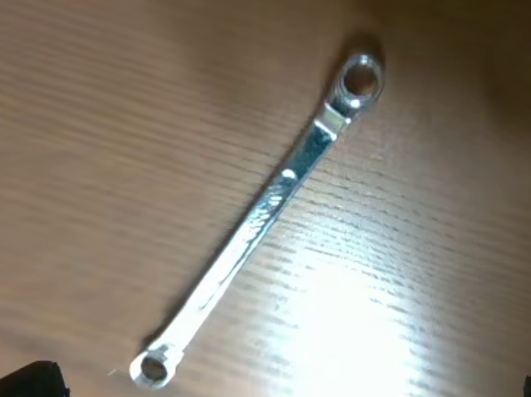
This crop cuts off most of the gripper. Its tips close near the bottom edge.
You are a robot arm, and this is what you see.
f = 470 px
Q1. Identify whether the wrench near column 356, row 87 is left or right of the gripper in the image. Return JSON.
A1. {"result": "right"}

Q2. how far do I still have to push forward to be even with the wrench
(in cm) Return JSON.
A2. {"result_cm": 11}

